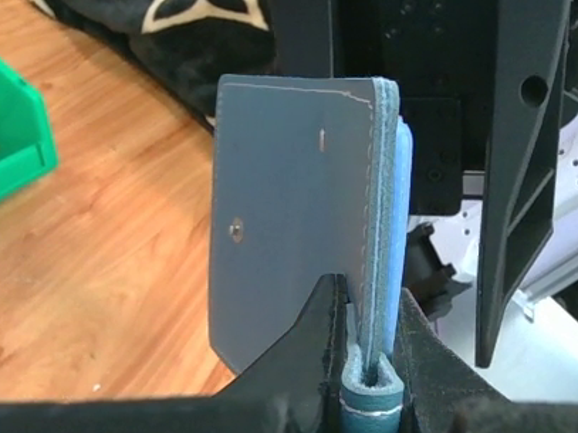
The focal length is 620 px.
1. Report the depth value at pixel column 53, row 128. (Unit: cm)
62.0 cm.
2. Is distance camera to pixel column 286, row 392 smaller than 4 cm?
No.
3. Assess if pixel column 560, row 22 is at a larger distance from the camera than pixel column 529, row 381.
No.
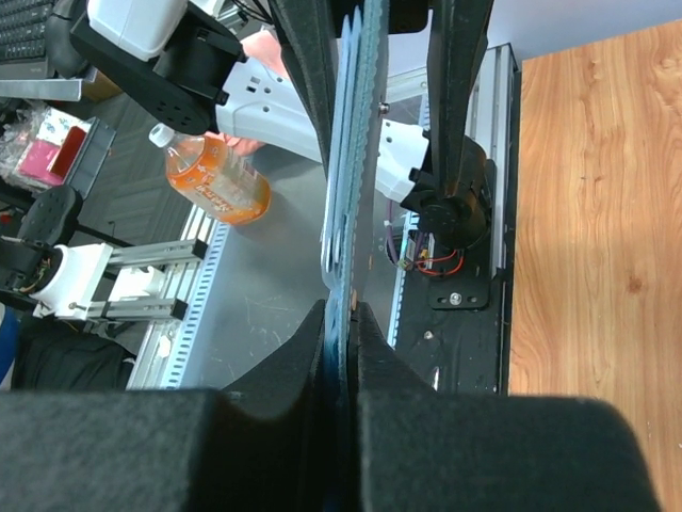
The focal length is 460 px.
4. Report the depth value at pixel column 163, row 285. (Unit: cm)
82.5 cm.
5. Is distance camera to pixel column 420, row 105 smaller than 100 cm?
Yes.
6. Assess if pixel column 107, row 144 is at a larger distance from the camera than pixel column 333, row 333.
Yes.
